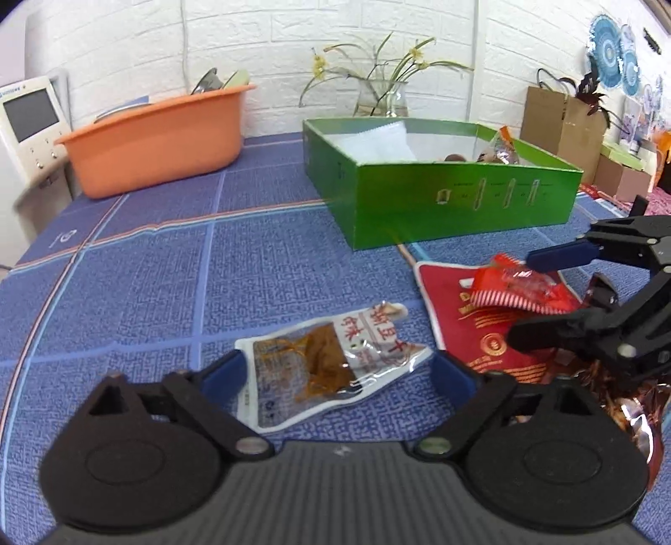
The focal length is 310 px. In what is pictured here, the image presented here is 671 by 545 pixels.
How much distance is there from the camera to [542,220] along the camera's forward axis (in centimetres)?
28.8

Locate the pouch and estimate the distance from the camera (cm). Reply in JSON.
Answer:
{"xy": [482, 330], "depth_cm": 16.3}

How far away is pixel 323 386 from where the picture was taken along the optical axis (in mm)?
139

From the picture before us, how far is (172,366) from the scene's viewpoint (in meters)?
0.15

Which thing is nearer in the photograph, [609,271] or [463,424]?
[463,424]

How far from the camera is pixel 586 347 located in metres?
0.11

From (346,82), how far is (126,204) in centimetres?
50.4

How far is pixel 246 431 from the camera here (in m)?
0.06

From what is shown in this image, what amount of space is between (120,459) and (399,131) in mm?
303

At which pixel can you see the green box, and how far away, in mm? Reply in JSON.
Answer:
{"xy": [440, 201], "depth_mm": 236}

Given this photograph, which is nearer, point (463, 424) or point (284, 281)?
point (463, 424)

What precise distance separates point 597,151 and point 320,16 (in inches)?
34.10

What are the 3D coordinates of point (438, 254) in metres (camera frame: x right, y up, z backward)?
(0.073, 0.019, -0.242)

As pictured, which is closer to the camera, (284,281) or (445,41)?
(284,281)

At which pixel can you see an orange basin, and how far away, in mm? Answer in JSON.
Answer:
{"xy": [154, 138], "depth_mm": 326}

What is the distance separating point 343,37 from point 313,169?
0.43 meters

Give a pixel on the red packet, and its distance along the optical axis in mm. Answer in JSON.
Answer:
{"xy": [520, 289], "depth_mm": 165}

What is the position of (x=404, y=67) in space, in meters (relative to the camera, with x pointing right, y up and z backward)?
(0.116, 0.422, -0.513)

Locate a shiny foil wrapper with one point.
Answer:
(629, 402)

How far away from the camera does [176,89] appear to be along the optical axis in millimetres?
485

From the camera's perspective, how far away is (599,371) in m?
0.11

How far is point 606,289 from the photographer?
0.399 ft
